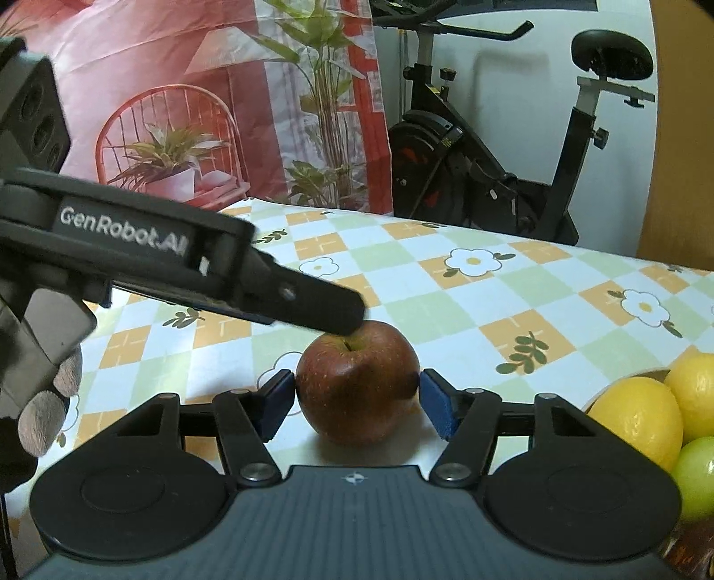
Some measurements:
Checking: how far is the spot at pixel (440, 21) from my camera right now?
about 979 mm
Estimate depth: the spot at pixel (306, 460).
about 162 mm
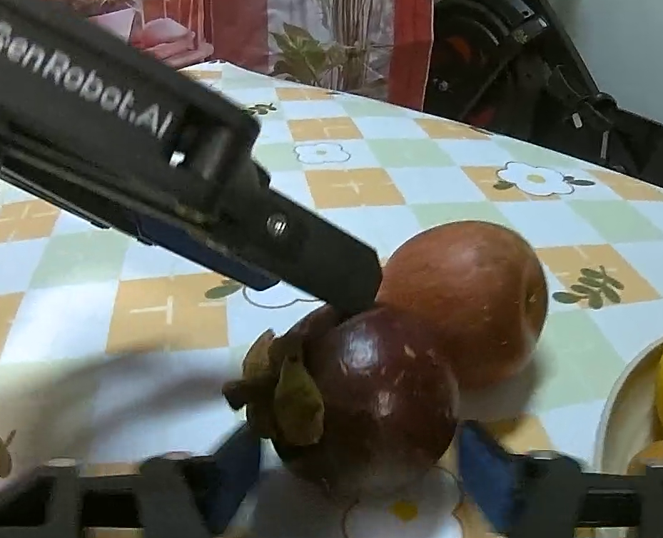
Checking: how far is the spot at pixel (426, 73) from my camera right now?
about 1146 mm
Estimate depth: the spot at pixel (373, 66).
about 1084 mm
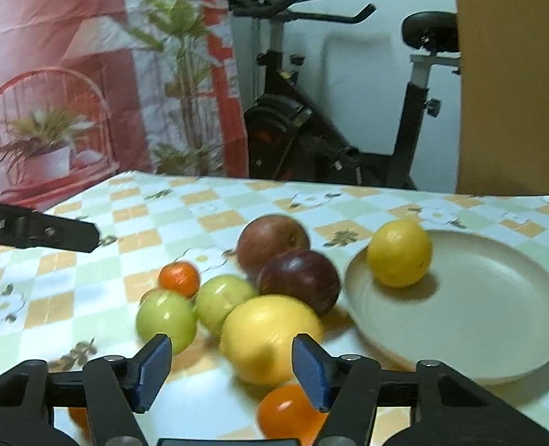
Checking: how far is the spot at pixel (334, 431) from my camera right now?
about 60 mm
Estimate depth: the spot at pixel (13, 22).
about 688 mm
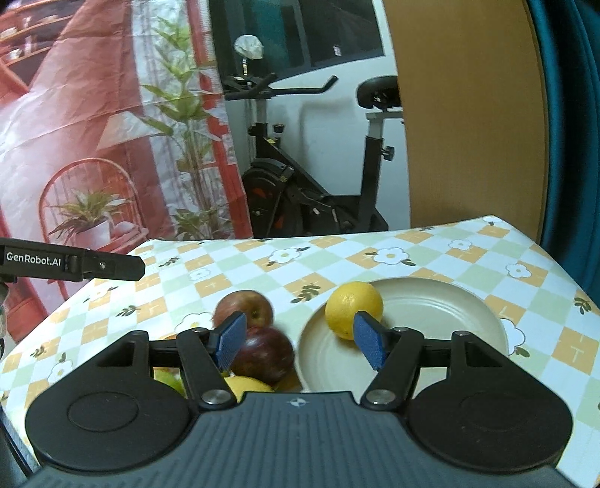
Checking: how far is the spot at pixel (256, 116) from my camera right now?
about 1204 mm
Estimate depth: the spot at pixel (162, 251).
about 613 mm
